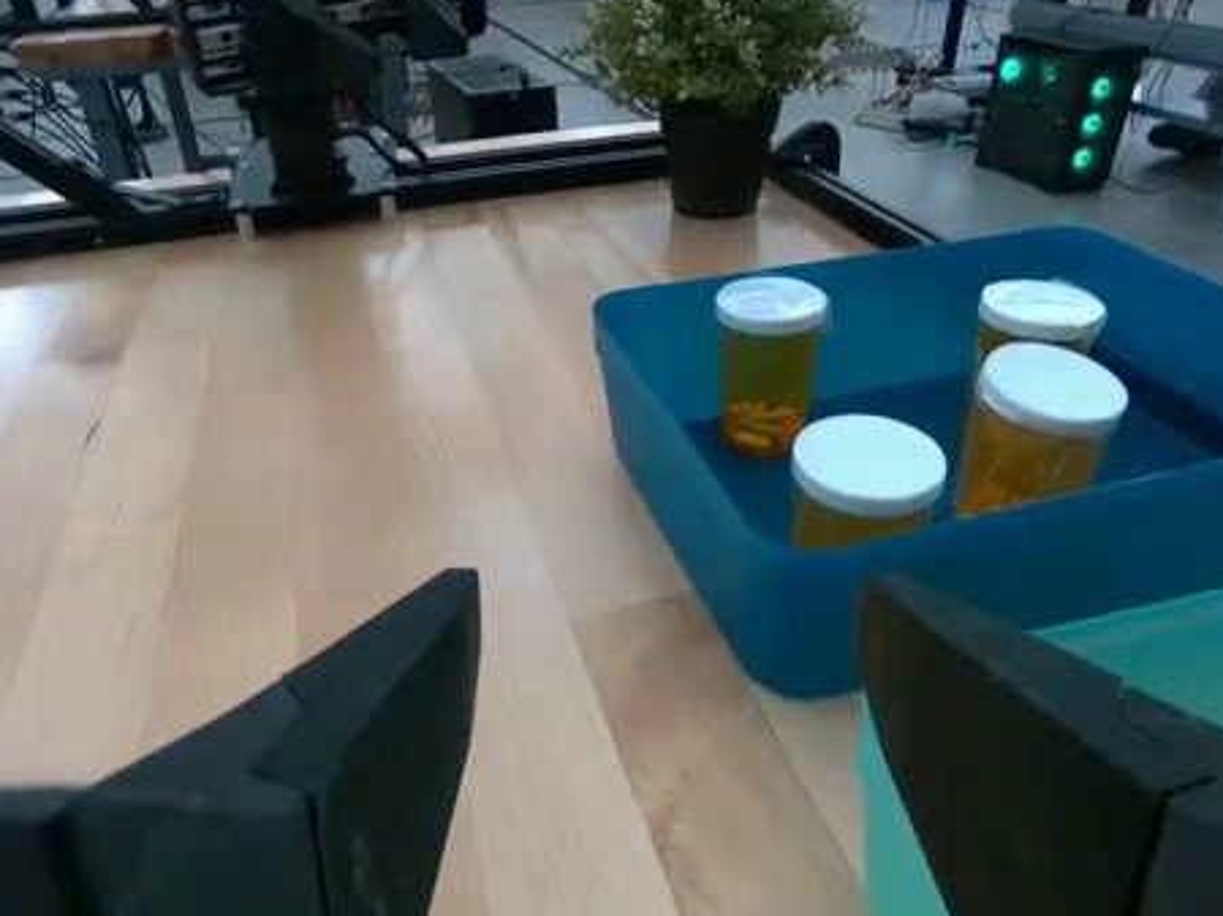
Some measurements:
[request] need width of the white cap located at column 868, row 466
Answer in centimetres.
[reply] 4
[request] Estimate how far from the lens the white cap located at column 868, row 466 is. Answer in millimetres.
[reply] 255
